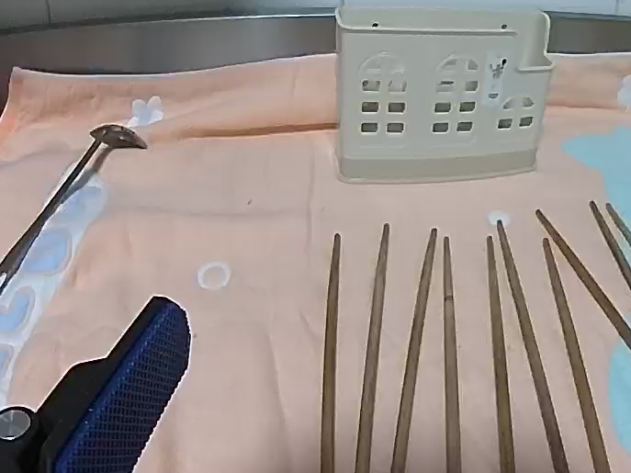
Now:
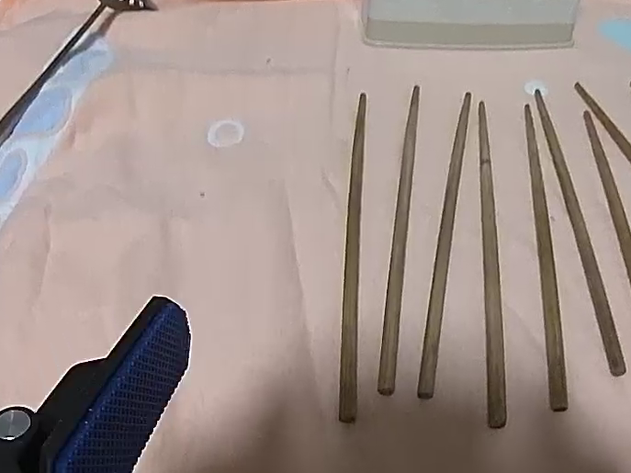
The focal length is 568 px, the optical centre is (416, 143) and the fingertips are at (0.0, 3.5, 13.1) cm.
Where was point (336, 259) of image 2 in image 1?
[314, 393]
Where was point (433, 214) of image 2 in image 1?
[401, 350]
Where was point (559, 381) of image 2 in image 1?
out of view
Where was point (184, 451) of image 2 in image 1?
out of view
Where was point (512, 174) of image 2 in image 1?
[473, 307]
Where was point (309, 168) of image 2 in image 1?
[288, 309]
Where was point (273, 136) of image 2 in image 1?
[256, 278]
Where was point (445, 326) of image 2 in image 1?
[411, 451]
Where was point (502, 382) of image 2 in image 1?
out of view
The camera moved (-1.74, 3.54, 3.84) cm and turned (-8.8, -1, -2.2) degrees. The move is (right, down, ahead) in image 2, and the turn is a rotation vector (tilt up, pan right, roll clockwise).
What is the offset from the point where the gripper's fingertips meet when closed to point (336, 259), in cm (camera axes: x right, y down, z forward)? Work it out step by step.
Same point in image 1: (314, 393)
Lens distortion: too large to triangulate
Depth by eye: about 28.0 cm
Right of the camera = (x - centre x) * depth / focal length = (336 - 416) * 28.0 / 568 = -3.9 cm
Down from the camera = (y - centre y) * depth / focal length = (259 - 143) * 28.0 / 568 = 5.7 cm
From the fingertips = (right, down, depth) - fingertips = (-3.9, 5.7, 28.0) - (0.0, 3.5, 13.1) = (-3.9, 2.2, 14.9) cm
If I closed now, would that point be between the fingertips? no
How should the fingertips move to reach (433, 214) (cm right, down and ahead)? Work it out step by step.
Same point in image 1: (401, 350)
Lens distortion: too large to triangulate
Depth by eye: about 31.2 cm
Right of the camera = (x - centre x) * depth / focal length = (433 - 416) * 31.2 / 568 = 0.9 cm
Down from the camera = (y - centre y) * depth / focal length = (214 - 143) * 31.2 / 568 = 3.9 cm
From the fingertips = (right, down, depth) - fingertips = (0.9, 3.9, 31.2) - (0.0, 3.5, 13.1) = (0.9, 0.4, 18.1) cm
If I closed now, would that point be between the fingertips? no
